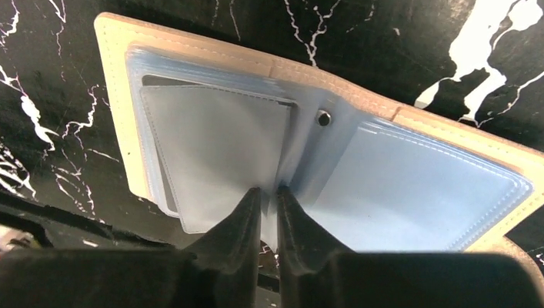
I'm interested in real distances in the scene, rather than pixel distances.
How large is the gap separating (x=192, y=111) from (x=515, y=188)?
11.8cm

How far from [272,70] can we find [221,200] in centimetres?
7.0

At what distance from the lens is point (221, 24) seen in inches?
4.13

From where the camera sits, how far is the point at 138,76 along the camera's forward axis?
119 mm

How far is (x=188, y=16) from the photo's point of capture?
105 millimetres

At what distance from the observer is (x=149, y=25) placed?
0.109 metres

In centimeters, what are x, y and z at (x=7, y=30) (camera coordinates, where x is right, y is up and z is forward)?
(-10.1, 4.7, 12.5)

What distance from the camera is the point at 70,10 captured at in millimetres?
113

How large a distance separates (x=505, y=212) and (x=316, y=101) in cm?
8.4

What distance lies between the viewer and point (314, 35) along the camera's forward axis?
101 millimetres

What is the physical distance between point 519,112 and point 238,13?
0.093 metres

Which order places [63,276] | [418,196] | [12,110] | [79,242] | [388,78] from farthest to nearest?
[79,242] → [12,110] → [418,196] → [388,78] → [63,276]

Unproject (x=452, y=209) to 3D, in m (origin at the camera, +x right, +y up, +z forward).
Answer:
(0.070, -0.021, 0.128)

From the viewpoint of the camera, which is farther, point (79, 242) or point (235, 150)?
point (79, 242)

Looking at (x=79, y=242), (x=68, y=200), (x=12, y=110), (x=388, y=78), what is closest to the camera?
(x=388, y=78)

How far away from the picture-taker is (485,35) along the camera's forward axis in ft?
0.296

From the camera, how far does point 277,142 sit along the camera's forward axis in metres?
0.122

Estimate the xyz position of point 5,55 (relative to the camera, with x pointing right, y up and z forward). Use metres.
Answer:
(-0.109, 0.040, 0.135)

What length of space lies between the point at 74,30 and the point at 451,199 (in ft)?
0.500

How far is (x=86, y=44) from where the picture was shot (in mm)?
122

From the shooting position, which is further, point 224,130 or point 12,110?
point 12,110

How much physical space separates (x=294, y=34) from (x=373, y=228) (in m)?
0.090

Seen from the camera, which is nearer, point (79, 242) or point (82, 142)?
point (82, 142)
